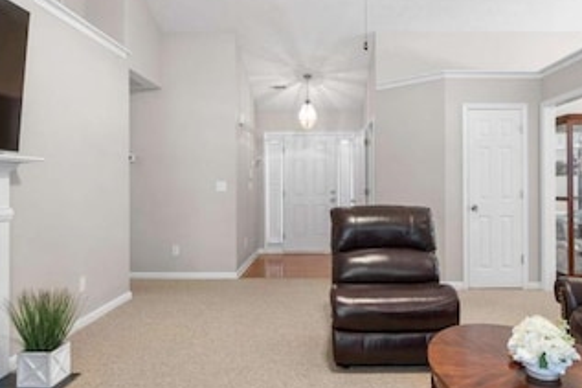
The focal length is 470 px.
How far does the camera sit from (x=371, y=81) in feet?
20.0

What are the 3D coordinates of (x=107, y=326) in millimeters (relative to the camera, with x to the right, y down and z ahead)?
(-1494, 1070, 4104)

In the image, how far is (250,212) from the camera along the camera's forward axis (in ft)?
23.2

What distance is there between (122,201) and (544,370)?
4.10 m

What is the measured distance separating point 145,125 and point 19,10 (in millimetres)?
3047

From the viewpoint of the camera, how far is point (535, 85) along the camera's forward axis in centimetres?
496

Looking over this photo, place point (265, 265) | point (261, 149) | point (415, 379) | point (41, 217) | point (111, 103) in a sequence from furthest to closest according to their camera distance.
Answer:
point (261, 149)
point (265, 265)
point (111, 103)
point (41, 217)
point (415, 379)

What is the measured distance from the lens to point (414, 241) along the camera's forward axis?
3627 millimetres

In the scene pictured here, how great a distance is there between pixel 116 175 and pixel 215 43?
2.15m

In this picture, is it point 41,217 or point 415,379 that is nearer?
point 415,379

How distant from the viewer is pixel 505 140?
5.05 meters

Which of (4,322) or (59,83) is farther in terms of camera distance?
(59,83)

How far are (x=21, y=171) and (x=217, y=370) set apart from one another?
184 cm

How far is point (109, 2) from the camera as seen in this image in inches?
184

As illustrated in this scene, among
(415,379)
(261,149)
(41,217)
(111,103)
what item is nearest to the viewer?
(415,379)

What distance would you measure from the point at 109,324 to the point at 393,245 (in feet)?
8.07

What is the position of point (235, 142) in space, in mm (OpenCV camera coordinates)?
(-652, -653, 5810)

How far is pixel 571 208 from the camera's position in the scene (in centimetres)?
510

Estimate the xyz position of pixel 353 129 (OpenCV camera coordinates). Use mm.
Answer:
(1161, -1189, 8395)

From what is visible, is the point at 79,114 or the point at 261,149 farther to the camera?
the point at 261,149

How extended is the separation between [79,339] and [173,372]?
3.67 feet

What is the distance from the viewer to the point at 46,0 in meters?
3.36

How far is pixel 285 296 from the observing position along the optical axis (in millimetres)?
4990
